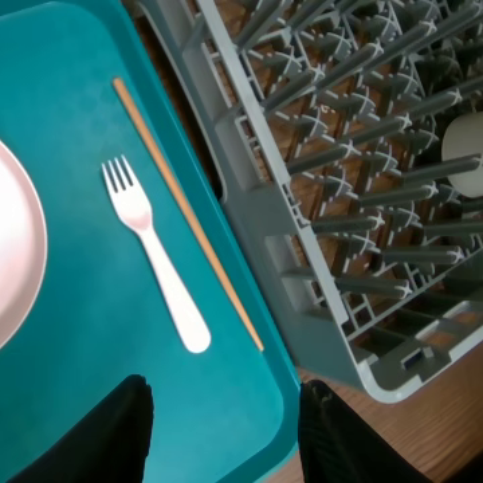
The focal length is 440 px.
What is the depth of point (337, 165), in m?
0.363
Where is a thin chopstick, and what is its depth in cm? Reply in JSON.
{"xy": [120, 86], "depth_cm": 32.1}
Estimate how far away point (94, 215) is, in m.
0.319
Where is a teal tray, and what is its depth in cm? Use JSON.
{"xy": [15, 59], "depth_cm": 30.3}
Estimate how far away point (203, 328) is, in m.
0.339
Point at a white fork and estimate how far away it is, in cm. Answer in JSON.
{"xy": [132, 203], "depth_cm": 32.1}
